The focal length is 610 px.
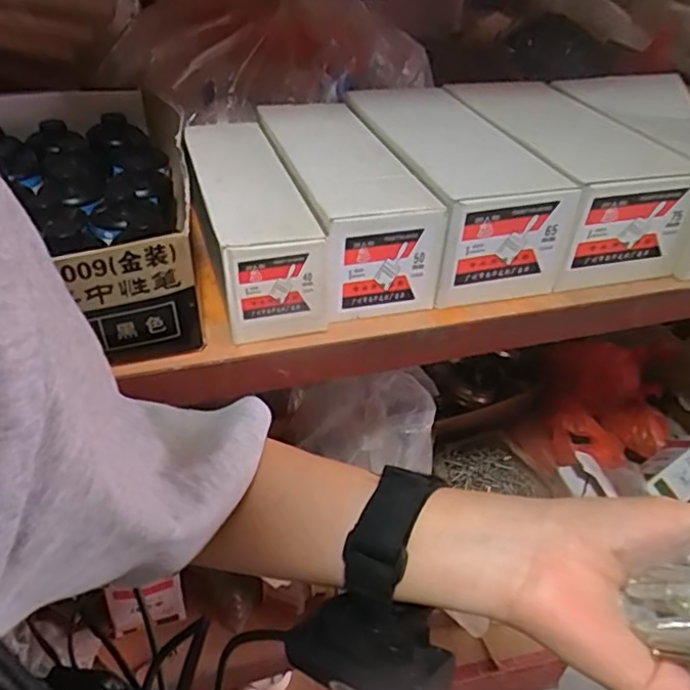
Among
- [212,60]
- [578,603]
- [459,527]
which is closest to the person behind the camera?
[578,603]

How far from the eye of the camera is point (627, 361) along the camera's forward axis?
31.22 inches

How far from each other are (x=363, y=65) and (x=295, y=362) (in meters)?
0.302

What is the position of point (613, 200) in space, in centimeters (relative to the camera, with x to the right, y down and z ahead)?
(18.2, -9.8, 41.0)

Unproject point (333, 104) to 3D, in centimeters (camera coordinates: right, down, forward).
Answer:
(-1.0, -20.2, 51.0)

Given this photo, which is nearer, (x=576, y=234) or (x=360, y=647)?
(x=360, y=647)

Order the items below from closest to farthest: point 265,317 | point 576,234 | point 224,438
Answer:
point 224,438, point 265,317, point 576,234

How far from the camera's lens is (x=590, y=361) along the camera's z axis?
0.802 m

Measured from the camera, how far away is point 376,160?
44.1cm

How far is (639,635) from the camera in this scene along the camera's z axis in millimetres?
219

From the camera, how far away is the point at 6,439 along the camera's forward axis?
14.1 cm

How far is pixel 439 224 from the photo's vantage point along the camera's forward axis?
1.250 feet

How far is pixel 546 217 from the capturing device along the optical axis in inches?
15.86

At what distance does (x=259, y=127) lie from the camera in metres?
0.484

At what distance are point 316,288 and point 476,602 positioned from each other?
0.206m

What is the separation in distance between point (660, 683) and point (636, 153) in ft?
1.484

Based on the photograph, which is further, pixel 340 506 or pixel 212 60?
pixel 212 60

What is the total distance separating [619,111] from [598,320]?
25.8 cm

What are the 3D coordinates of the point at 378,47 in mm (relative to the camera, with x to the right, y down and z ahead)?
(29, -261, 530)

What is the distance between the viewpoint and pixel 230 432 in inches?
11.11

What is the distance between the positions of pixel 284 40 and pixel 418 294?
29.7 cm

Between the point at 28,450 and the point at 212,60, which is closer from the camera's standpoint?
the point at 28,450

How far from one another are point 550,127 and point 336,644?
1.536 ft
